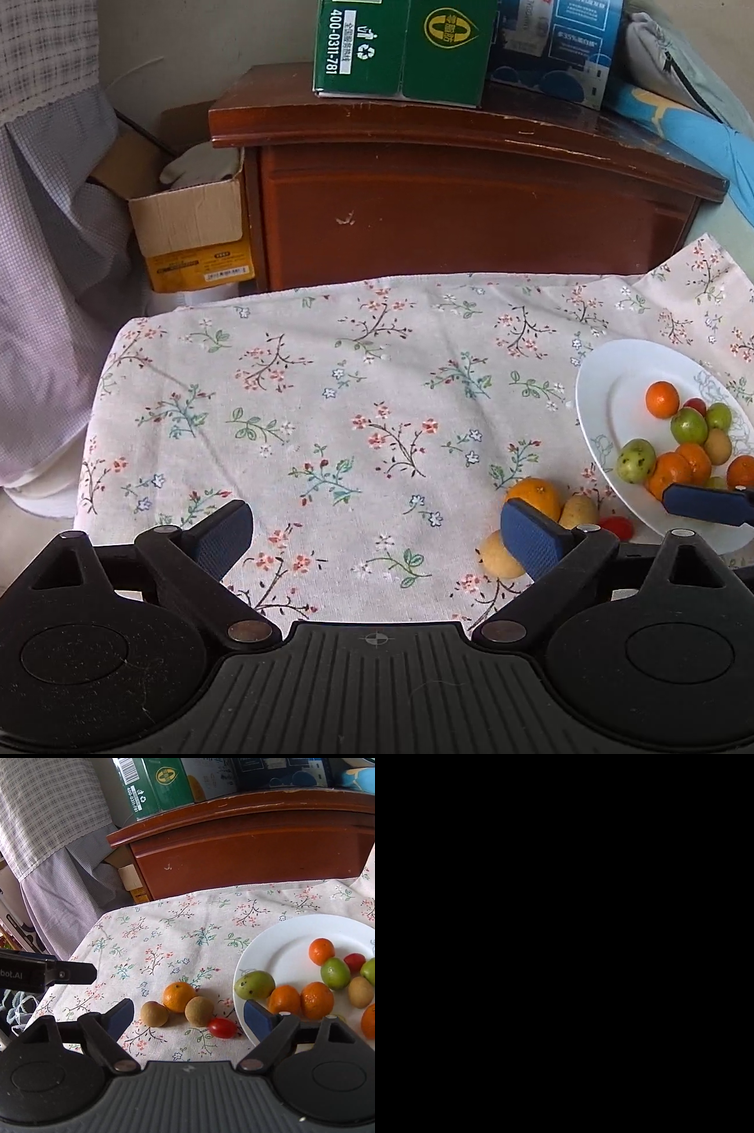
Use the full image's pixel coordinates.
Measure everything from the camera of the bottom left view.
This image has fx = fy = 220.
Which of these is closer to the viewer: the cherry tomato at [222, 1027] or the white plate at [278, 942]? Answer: The cherry tomato.
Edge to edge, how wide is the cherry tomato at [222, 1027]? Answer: Roughly 0.02 metres.
